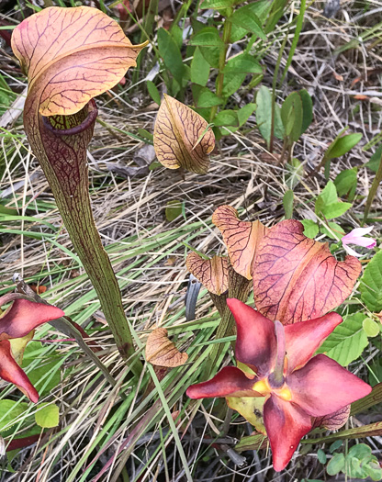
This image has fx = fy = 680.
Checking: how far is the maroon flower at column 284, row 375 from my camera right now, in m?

It's roughly 0.351 m from the lens.

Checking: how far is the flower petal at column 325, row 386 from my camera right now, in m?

It's roughly 0.338 m from the lens.

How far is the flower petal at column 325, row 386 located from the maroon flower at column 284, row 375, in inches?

Best guess: 0.9 in.

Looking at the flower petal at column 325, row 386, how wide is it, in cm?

Roughly 2.9 cm.

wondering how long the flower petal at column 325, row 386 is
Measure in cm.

Probably 4.2 cm.

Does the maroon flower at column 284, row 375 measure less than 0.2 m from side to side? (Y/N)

Y.

